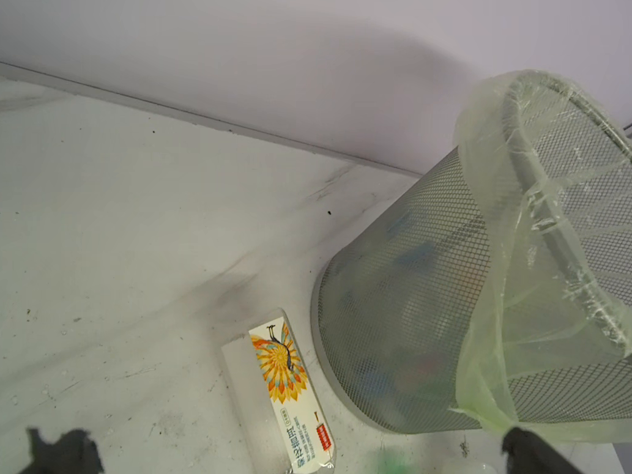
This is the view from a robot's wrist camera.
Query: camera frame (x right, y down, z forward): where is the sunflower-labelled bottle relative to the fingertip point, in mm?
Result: -14, 112, 231
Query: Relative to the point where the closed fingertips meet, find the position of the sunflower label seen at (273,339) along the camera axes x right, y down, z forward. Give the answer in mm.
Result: -29, 45, 255
